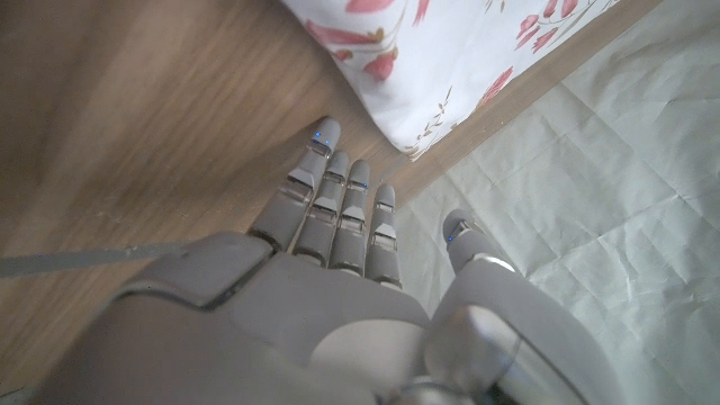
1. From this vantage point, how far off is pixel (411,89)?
12.1 cm.
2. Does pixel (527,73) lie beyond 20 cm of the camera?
Yes.
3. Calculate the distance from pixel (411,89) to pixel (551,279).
49.8 cm.
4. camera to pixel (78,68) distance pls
7.8 cm.
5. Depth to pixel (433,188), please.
55.3 cm.
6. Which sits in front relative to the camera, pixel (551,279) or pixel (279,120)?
Pixel (279,120).
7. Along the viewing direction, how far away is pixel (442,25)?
11.0 cm.
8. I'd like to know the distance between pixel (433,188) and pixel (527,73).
26.6 cm.
